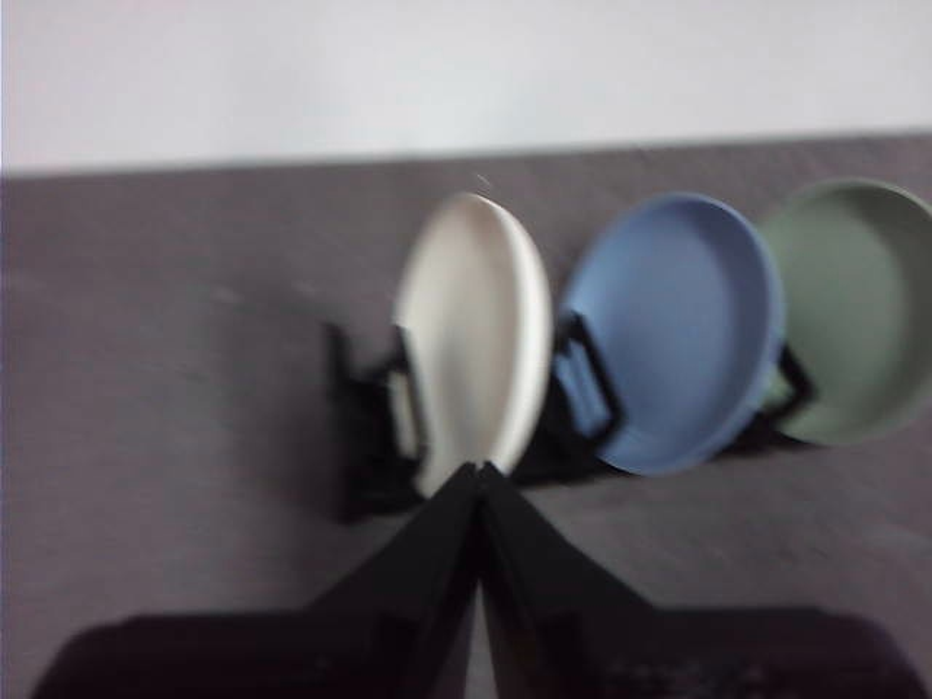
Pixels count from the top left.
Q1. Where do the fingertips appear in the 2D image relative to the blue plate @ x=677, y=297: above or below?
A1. The fingertips appear below the blue plate @ x=677, y=297 in the 2D image.

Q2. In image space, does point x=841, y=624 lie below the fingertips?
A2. Yes.

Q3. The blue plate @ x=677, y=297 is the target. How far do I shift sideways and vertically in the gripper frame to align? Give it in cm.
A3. Go 14.7cm right and 6.3cm down.

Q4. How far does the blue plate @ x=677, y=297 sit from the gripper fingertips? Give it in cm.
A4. 39.8cm in a straight line.

